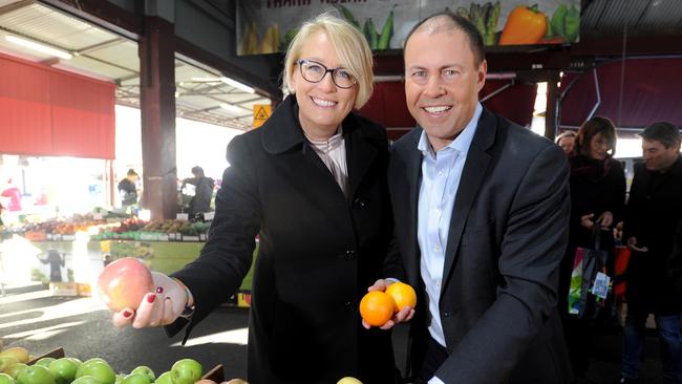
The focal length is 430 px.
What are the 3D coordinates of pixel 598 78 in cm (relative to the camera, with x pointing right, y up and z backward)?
(501, 221, -841)

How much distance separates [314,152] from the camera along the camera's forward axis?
1.48 m

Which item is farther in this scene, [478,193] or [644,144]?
[644,144]

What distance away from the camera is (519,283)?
113 centimetres

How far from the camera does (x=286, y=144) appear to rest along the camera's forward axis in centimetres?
144

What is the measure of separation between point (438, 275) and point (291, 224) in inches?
19.8

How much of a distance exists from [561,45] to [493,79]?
1.62 meters

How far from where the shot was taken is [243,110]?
52.0 feet

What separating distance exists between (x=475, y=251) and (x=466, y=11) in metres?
5.76

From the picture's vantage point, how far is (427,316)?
4.96ft

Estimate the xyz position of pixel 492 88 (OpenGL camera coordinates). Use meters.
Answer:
(3.10, 2.11, -8.85)

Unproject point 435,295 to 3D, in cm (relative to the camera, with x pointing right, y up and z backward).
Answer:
(30, -33, -139)

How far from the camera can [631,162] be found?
672 cm

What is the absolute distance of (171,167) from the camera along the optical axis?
5.80 m

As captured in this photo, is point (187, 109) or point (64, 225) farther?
point (187, 109)

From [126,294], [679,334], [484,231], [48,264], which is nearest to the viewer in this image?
[126,294]

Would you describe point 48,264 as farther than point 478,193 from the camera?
Yes

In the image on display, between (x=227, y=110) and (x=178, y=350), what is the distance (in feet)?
43.1

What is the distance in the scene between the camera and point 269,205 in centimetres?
144

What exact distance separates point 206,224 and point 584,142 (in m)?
3.99

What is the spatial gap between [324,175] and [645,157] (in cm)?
276

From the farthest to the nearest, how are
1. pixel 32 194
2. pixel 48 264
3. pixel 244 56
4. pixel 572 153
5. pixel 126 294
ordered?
pixel 32 194 > pixel 244 56 > pixel 48 264 > pixel 572 153 > pixel 126 294

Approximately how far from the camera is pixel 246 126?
71.7 ft
